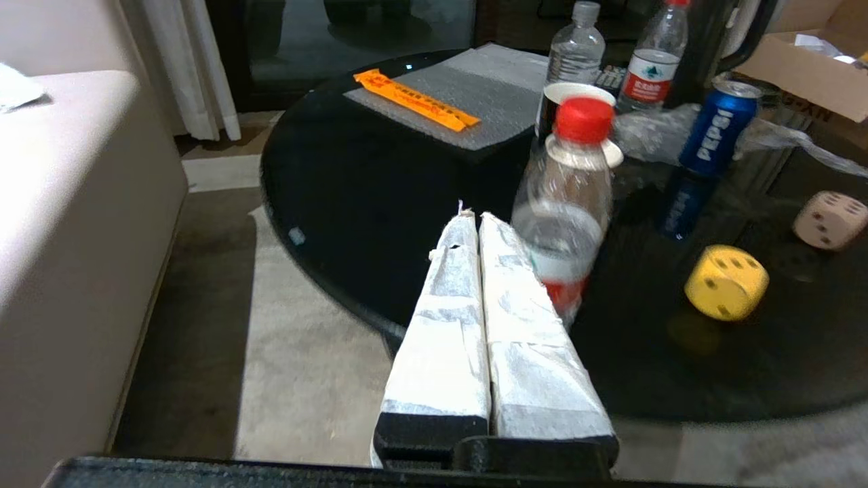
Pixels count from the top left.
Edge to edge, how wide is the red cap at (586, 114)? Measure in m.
0.032 metres.
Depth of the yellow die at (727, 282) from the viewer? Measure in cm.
39.2 centimetres.
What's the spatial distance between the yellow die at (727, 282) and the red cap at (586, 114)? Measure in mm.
248 millimetres.
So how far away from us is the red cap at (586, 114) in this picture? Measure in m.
0.254 metres.
